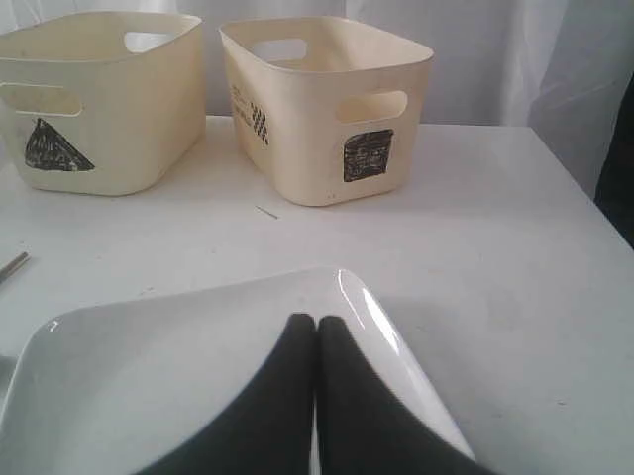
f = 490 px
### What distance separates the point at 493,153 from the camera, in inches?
26.1

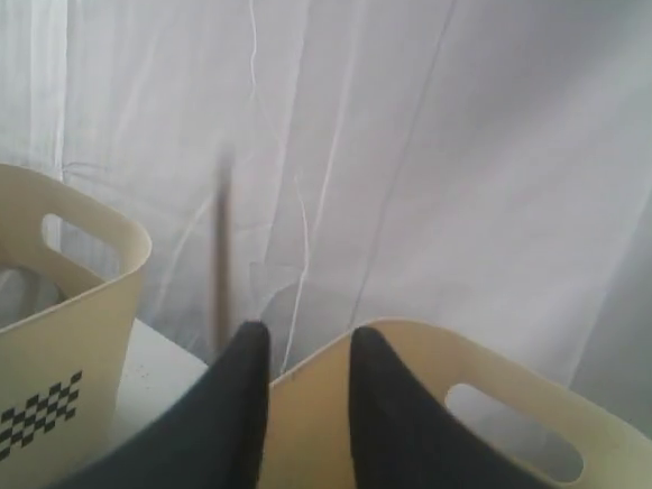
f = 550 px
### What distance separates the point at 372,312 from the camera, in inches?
18.3

